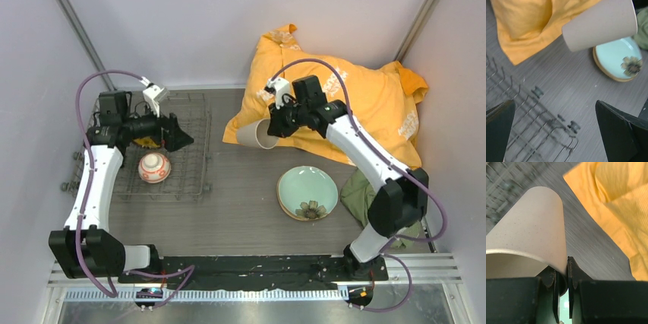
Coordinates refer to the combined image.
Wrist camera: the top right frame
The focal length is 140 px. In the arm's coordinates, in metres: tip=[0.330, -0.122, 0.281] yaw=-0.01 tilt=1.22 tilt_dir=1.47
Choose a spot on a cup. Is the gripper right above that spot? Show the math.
Cup: at (600, 25)
Spot straight below the gripper: (532, 121)
Error right in the picture ≈ 0.090 m
Error up in the picture ≈ 0.151 m
Picture right, in the arm's axes = (cos(yaw), sin(yaw)) = (cos(-0.01), sin(-0.01)) = (1.000, -0.010)
Picture up, in the arm's axes = (-sin(yaw), cos(yaw)) = (0.010, 1.000)
Move = error right × picture right + error up × picture up = 0.090 × (1.000, -0.010) + 0.151 × (0.010, 1.000) = (0.092, 0.150) m
New position = tip + move = (0.330, -0.122) + (0.092, 0.150) = (0.422, 0.028) m
Length of the move = √(0.092² + 0.150²) = 0.176 m
Lined up (within 0.02 m)? 0.176 ≥ 0.02, so no
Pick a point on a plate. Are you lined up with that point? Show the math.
Plate: at (618, 60)
Spot straight below the gripper: (532, 121)
Error right in the picture ≈ 0.302 m
Error up in the picture ≈ 0.224 m
Picture right, in the arm's axes = (cos(yaw), sin(yaw)) = (cos(-0.01), sin(-0.01)) = (1.000, -0.010)
Picture up, in the arm's axes = (-sin(yaw), cos(yaw)) = (0.010, 1.000)
Move = error right × picture right + error up × picture up = 0.302 × (1.000, -0.010) + 0.224 × (0.010, 1.000) = (0.304, 0.221) m
New position = tip + move = (0.330, -0.122) + (0.304, 0.221) = (0.634, 0.099) m
Length of the move = √(0.304² + 0.221²) = 0.376 m
Lined up (within 0.02 m)? 0.376 ≥ 0.02, so no
